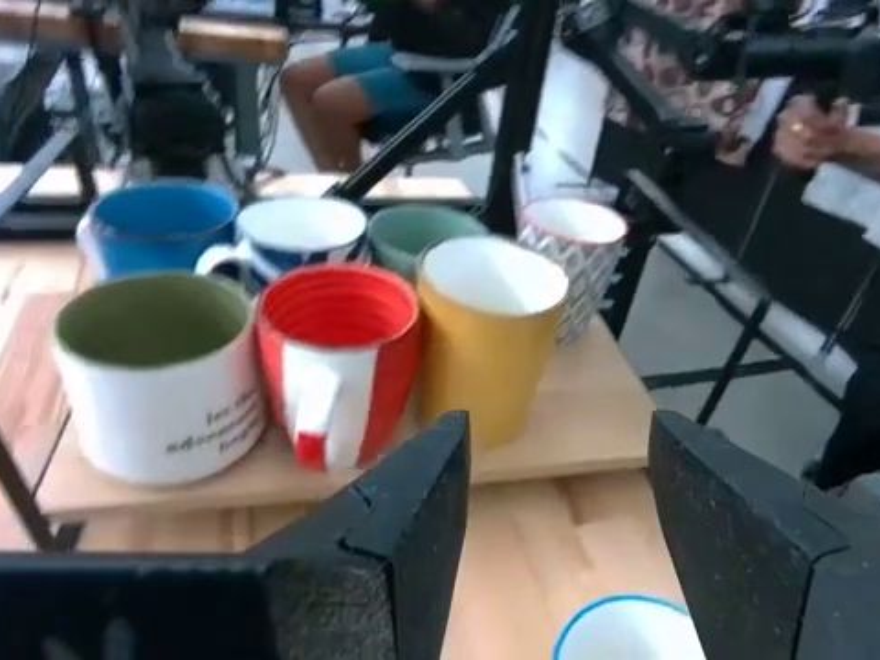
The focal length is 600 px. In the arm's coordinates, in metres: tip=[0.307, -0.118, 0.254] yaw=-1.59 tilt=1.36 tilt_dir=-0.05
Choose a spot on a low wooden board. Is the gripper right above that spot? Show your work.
Low wooden board: pixel (585, 437)
Spot straight below the gripper: below the picture
Error right in the picture ≈ 0.073 m
Error up in the picture ≈ 0.244 m
Picture right, in the arm's axes = (cos(yaw), sin(yaw)) = (cos(-1.59), sin(-1.59)) = (-0.019, -1.000)
Picture up, in the arm's axes = (-sin(yaw), cos(yaw)) = (1.000, -0.019)
Move = error right × picture right + error up × picture up = 0.073 × (-0.019, -1.000) + 0.244 × (1.000, -0.019) = (0.243, -0.078) m
New position = tip + move = (0.307, -0.118) + (0.243, -0.078) = (0.550, -0.196) m
Length of the move = √(0.243² + (-0.078)²) = 0.255 m
Lined up (within 0.02 m)? 0.255 ≥ 0.02, so no
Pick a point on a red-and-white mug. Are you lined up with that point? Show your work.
Red-and-white mug: pixel (336, 310)
Spot straight below the gripper: below the picture
Error right in the picture ≈ -0.102 m
Error up in the picture ≈ 0.231 m
Picture right, in the arm's axes = (cos(yaw), sin(yaw)) = (cos(-1.59), sin(-1.59)) = (-0.019, -1.000)
Picture up, in the arm's axes = (-sin(yaw), cos(yaw)) = (1.000, -0.019)
Move = error right × picture right + error up × picture up = -0.102 × (-0.019, -1.000) + 0.231 × (1.000, -0.019) = (0.233, 0.098) m
New position = tip + move = (0.307, -0.118) + (0.233, 0.098) = (0.540, -0.020) m
Length of the move = √(0.233² + 0.098²) = 0.253 m
Lined up (within 0.02 m)? 0.253 ≥ 0.02, so no
